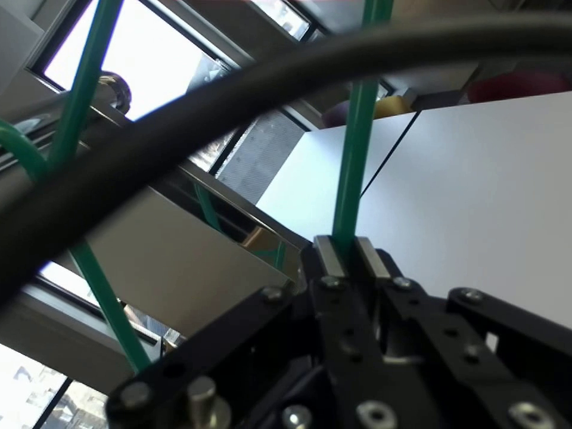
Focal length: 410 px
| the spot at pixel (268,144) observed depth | 376 cm |
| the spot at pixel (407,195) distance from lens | 154 cm |
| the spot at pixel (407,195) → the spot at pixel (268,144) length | 237 cm |
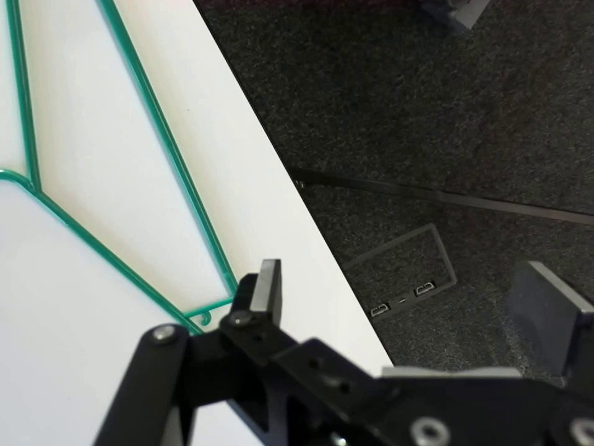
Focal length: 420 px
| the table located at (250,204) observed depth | 37 cm |
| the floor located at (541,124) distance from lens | 112 cm |
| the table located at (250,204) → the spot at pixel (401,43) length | 85 cm |
